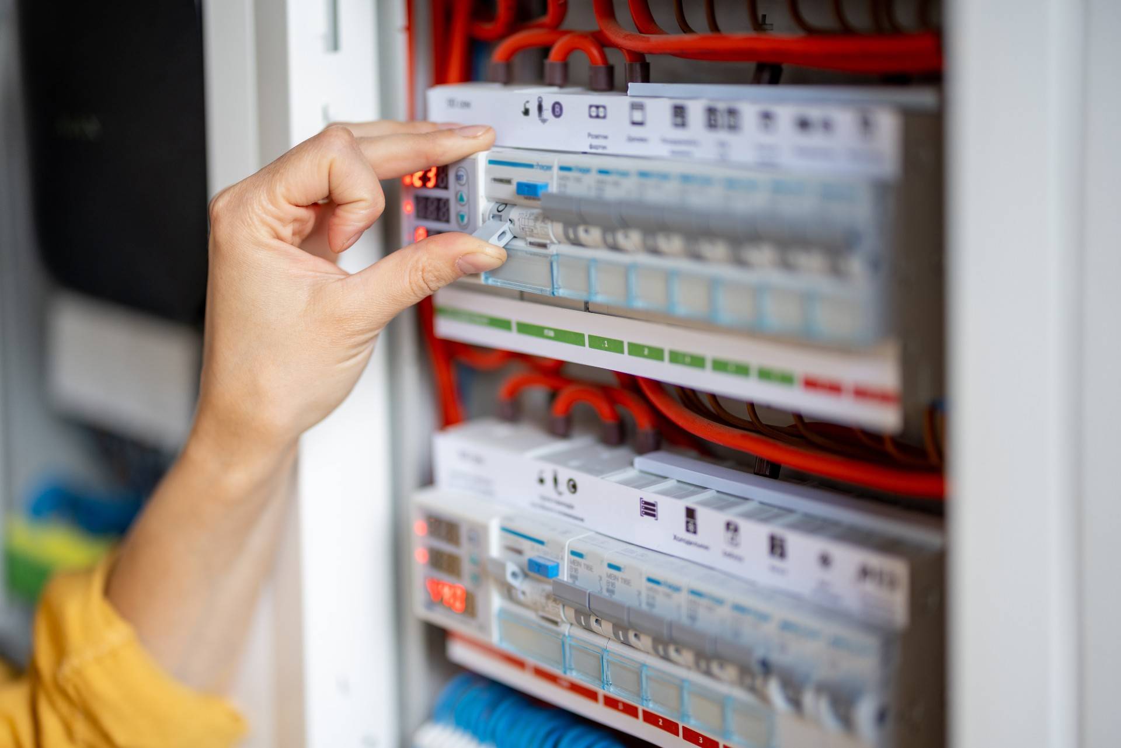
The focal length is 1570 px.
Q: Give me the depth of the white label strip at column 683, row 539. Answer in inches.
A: 26.4
